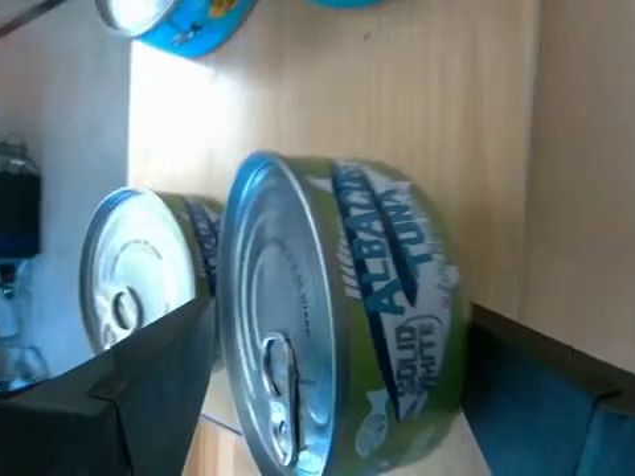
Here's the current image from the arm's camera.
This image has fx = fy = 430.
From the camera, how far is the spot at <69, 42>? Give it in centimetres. 207.5 centimetres.
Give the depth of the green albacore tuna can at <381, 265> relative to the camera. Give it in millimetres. 83 millimetres.
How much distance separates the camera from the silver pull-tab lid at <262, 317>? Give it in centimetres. 10.7 centimetres.
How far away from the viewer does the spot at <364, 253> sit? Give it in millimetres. 83 millimetres.
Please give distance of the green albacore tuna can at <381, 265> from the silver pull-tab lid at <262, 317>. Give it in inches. 1.5 inches.
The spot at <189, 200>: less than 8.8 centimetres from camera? No.
